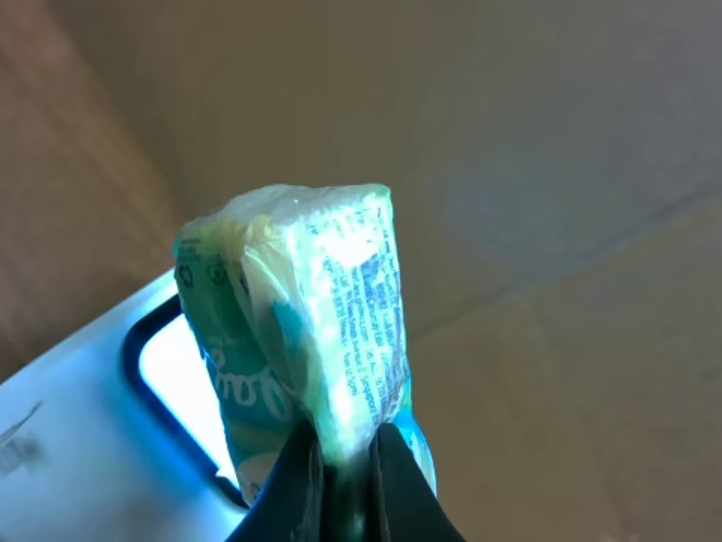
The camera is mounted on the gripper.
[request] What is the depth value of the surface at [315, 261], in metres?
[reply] 0.081 m
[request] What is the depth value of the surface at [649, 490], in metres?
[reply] 0.233 m
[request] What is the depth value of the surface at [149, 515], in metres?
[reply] 0.137 m
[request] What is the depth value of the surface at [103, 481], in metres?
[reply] 0.136 m
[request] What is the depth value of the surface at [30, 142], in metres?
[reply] 0.229 m
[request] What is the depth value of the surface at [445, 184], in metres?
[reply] 0.235 m
